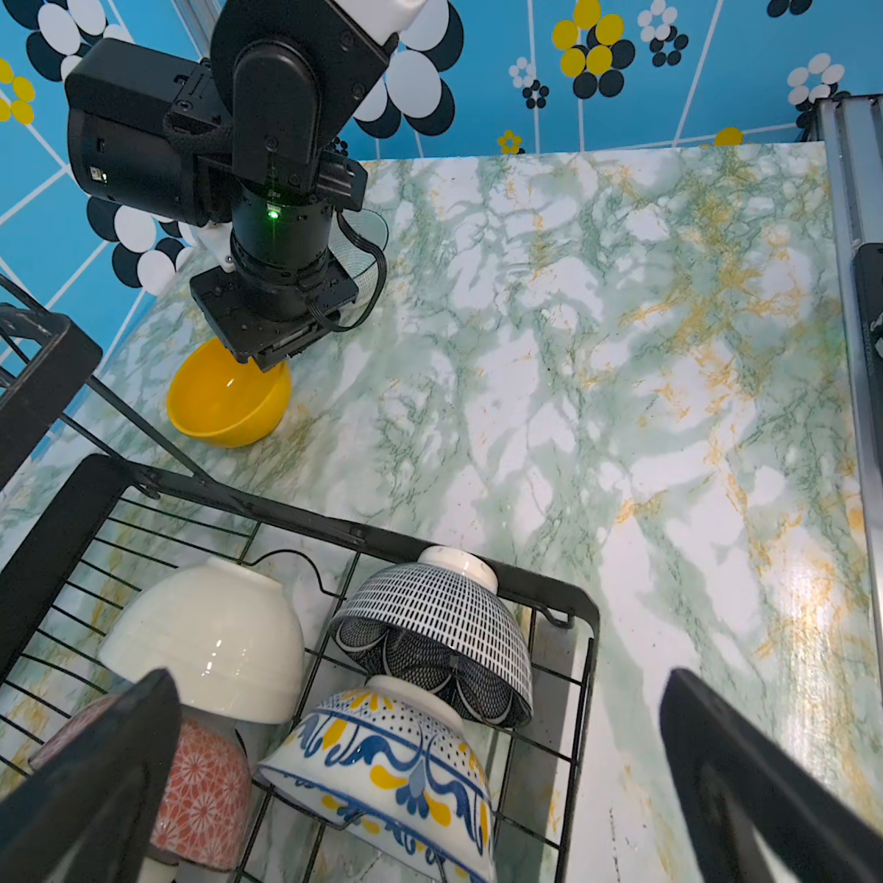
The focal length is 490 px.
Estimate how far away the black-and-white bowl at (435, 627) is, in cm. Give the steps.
Real size ≈ 9.0 cm
Opposite edges: (359, 587), (531, 666)
Size in the image = √((531 − 359)² + (666 − 587)²) = 189 px
Depth = focal length × real size ÷ size in the image = 490 × 9.0 ÷ 189 = 23.3 cm
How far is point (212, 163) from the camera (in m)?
0.24
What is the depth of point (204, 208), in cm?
26.1
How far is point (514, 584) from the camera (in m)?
0.28
